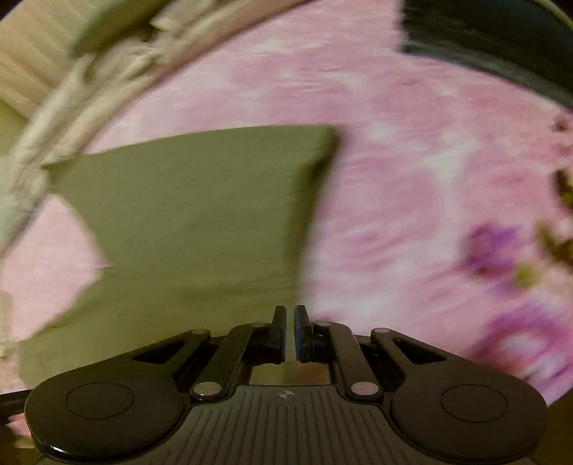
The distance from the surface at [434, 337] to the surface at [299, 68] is 0.355 metres.
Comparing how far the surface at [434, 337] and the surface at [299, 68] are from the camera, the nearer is the surface at [434, 337].
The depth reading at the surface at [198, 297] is 0.218 metres.
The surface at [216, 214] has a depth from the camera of 0.243 metres.
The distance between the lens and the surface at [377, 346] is 0.082 metres.
